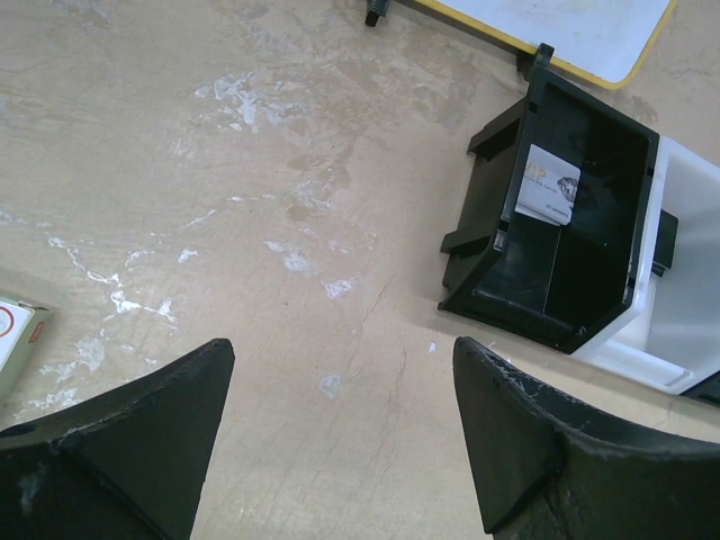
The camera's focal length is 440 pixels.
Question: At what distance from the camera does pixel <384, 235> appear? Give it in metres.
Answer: roughly 0.337 metres

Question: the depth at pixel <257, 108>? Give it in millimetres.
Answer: roughly 316 millimetres

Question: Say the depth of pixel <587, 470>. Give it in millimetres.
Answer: roughly 61 millimetres

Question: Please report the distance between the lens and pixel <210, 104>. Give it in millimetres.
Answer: roughly 306 millimetres

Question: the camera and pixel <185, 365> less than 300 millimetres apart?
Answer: yes

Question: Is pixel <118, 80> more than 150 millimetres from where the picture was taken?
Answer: yes

